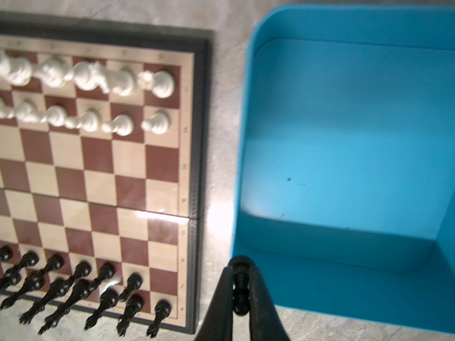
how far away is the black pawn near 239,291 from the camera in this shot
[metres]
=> 0.09 m
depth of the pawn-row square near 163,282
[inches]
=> 8 in
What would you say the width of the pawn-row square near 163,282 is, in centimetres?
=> 3 cm
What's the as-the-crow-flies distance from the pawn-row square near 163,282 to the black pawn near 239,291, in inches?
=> 6 in
